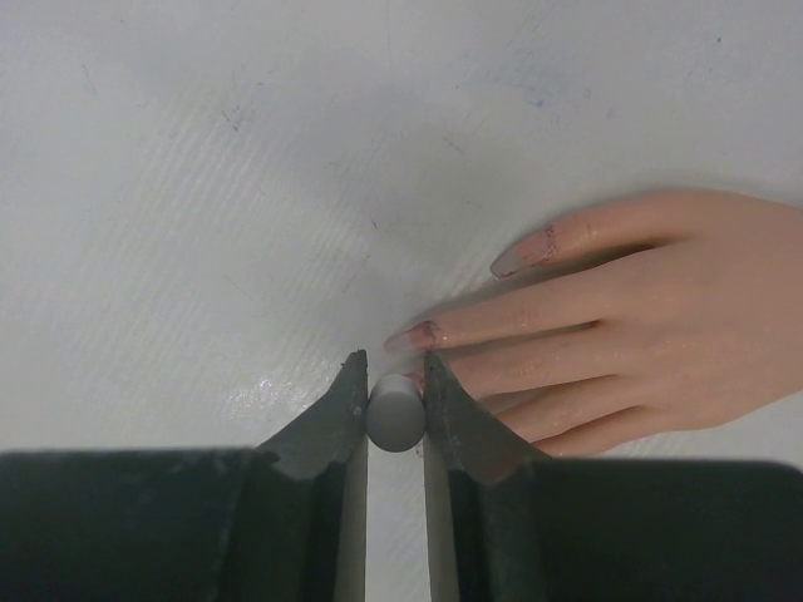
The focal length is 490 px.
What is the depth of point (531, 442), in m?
0.184
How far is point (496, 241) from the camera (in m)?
0.194
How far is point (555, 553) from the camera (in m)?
0.033
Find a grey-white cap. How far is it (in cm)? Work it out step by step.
Pixel: (397, 417)
Opposite edges: (396, 374), (396, 452)
Size in the image = 452 − 374 = 78 px
True size ≈ 1.9 cm
Depth = focal length × true size ÷ size in the image = 490 × 1.9 ÷ 78 = 11.9 cm
